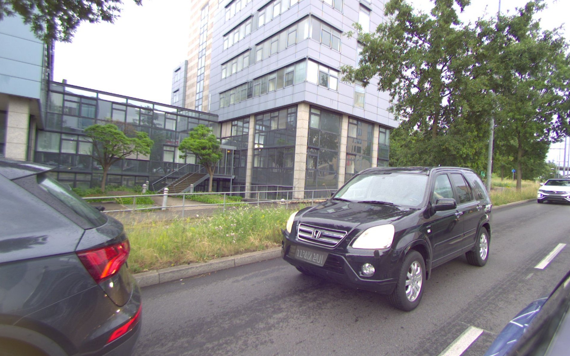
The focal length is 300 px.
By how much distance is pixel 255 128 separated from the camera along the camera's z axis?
97.6 feet

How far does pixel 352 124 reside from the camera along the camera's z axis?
29308 millimetres

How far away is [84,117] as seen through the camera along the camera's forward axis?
27.0m

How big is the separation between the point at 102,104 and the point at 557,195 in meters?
35.5

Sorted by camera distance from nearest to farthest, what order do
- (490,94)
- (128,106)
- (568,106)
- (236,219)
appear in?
(236,219), (490,94), (568,106), (128,106)

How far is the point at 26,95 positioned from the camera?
42.5 feet

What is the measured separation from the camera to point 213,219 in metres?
6.58

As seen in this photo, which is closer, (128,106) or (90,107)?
(90,107)

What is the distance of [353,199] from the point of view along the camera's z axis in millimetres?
4315

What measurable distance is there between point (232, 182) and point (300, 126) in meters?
11.6

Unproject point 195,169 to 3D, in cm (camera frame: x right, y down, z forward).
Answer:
(-1026, -98, 3375)

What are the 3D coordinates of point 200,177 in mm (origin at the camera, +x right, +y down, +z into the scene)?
(-8493, -45, 29629)

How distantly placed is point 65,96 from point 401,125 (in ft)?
95.6

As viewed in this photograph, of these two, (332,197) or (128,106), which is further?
(128,106)

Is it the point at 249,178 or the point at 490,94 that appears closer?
the point at 490,94

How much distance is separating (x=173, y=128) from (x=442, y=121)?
26822 millimetres

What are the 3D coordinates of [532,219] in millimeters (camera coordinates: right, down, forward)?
(8707, 1398, 10612)

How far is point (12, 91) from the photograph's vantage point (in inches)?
501

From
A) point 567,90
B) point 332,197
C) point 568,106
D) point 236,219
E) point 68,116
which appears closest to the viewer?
point 332,197

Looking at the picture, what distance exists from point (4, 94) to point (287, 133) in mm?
17920

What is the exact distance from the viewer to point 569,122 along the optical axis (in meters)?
20.7

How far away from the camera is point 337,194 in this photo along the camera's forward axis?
4.90 metres

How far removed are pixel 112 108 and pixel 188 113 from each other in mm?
7478
